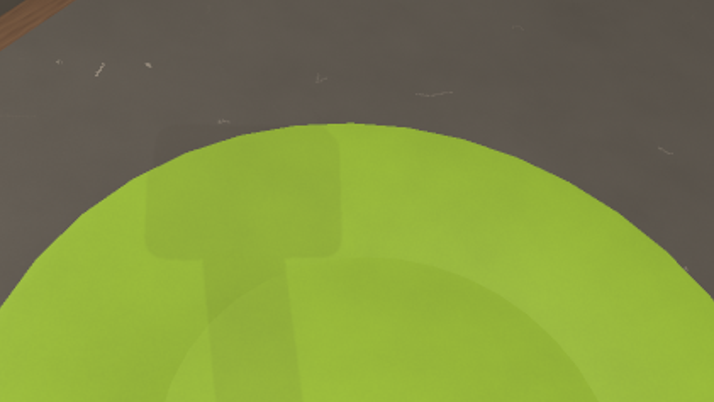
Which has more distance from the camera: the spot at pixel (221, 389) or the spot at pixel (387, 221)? The spot at pixel (387, 221) is the farther one.
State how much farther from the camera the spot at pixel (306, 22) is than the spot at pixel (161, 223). The spot at pixel (306, 22) sits 3.6 inches further back.
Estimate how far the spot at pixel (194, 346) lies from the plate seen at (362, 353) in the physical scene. Roughly 1.9 inches in a straight line.
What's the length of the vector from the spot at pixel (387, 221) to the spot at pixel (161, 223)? They're about 2.8 inches apart.
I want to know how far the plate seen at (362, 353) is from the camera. That's 9.2 inches.
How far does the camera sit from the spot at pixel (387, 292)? Somewhere near 9.8 inches.
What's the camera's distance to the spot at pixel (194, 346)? Estimated at 8.9 inches.
